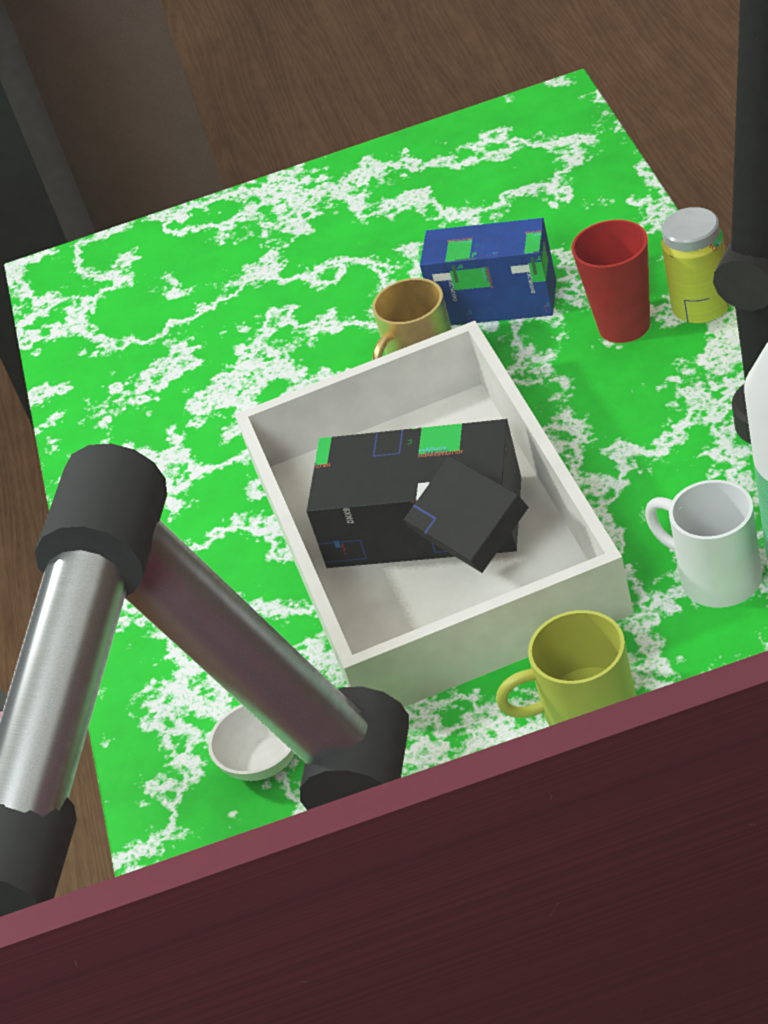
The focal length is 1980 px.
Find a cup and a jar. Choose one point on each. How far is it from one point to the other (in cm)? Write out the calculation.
Cup: at (615, 277), depth ≈ 196.7 cm
Jar: at (693, 264), depth ≈ 197.2 cm
Gap in the image plane ≈ 8.0 cm
Depth gap = 197.2 - 196.7 = 0.5 cm
Straight-line distance = √(gap in the image plane² + depth gap²) = √(8.0² + 0.5²) = 8.0 cm
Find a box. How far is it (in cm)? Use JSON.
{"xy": [390, 484], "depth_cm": 184.1}
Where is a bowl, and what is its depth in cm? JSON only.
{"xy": [246, 747], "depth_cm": 175.5}
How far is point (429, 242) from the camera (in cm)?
209.2
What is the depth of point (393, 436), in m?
1.89
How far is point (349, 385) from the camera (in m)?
1.99
